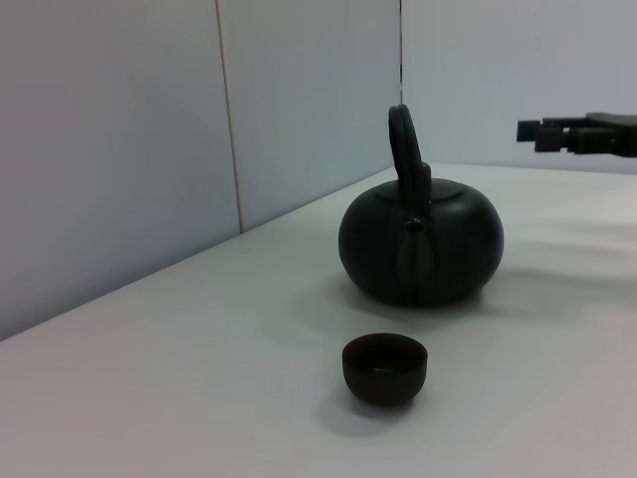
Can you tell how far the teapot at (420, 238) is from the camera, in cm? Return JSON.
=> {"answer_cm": 44}
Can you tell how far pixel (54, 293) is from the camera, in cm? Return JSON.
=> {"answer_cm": 52}
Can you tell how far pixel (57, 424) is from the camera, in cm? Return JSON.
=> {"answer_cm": 37}
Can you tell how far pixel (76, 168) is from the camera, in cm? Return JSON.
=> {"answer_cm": 52}
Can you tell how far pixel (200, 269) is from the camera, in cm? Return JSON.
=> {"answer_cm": 60}
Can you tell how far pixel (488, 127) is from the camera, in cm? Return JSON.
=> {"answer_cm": 92}
